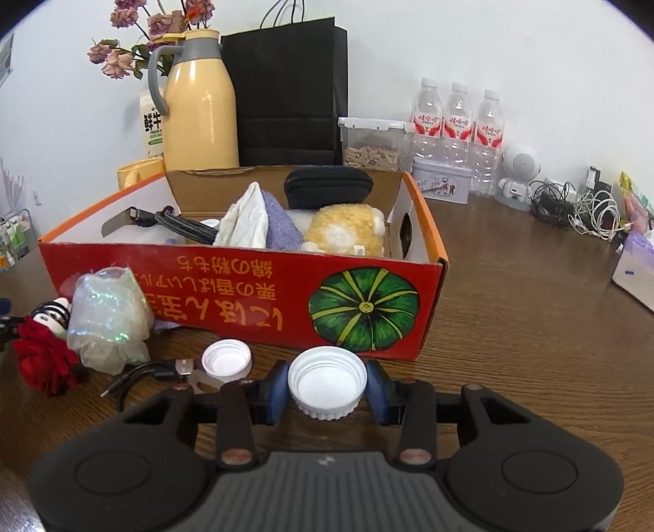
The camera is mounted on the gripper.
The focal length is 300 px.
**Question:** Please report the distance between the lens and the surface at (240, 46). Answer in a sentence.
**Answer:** From where the picture was taken, the surface at (240, 46) is about 0.430 m away.

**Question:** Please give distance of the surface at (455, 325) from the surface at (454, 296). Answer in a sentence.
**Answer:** Measured point to point, the surface at (455, 325) and the surface at (454, 296) are 0.040 m apart.

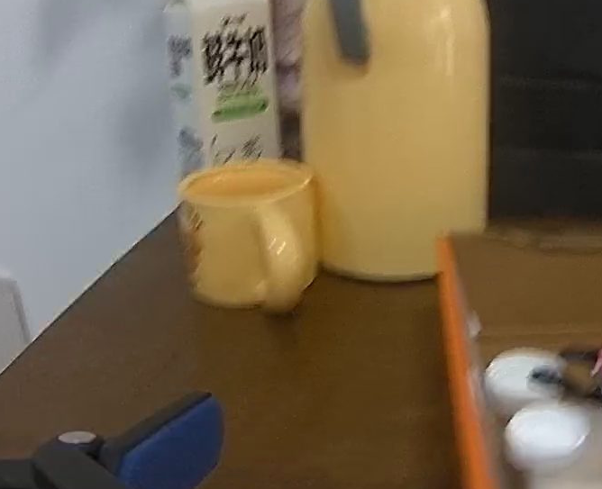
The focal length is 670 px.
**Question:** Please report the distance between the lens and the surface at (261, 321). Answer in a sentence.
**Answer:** From where the picture was taken, the surface at (261, 321) is about 0.442 m away.

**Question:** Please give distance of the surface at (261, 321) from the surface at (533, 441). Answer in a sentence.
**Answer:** Measured point to point, the surface at (261, 321) and the surface at (533, 441) are 0.243 m apart.

